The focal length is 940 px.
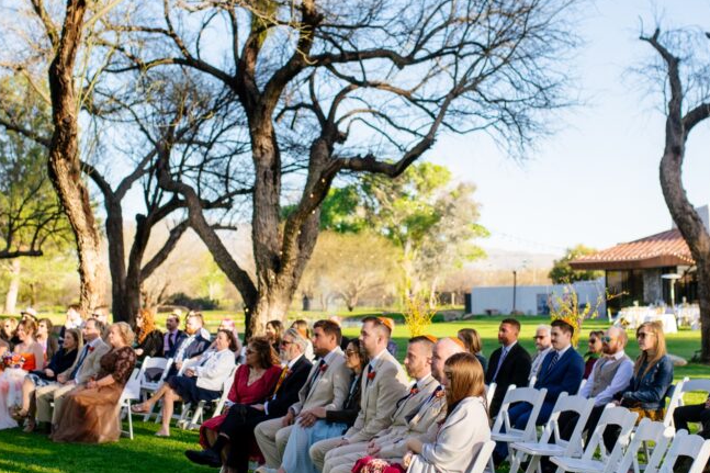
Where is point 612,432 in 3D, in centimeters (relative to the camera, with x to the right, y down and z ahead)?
(216, 164, 777)

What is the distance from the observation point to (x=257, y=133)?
16767 millimetres

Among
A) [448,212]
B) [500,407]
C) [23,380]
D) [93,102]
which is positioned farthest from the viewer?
[448,212]

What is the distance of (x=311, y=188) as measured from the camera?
15936 millimetres

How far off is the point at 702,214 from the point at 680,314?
10753 mm

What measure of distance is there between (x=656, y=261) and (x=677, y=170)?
23244 millimetres

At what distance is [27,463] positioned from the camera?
8.43m

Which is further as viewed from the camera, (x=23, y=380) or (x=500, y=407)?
(x=23, y=380)

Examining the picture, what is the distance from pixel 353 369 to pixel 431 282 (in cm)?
5359

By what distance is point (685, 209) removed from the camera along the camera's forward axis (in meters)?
15.5

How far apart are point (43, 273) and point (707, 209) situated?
32016 millimetres

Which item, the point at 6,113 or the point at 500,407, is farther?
the point at 6,113

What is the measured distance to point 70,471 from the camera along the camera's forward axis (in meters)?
8.06

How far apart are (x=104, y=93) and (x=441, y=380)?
488 inches

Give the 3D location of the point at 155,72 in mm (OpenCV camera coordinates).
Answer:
(-3829, -3137, 18093)

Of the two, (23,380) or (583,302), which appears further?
(583,302)

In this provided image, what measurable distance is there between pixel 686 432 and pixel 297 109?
1491cm

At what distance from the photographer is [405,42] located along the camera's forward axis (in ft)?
52.1

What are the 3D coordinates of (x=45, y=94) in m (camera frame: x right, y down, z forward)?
(-4.32, -1.98, 13.20)

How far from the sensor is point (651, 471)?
5506 mm

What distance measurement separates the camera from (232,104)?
2028cm

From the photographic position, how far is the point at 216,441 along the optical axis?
7950mm

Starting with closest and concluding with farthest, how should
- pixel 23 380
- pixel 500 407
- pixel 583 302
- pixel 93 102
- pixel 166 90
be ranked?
pixel 500 407 → pixel 23 380 → pixel 93 102 → pixel 166 90 → pixel 583 302
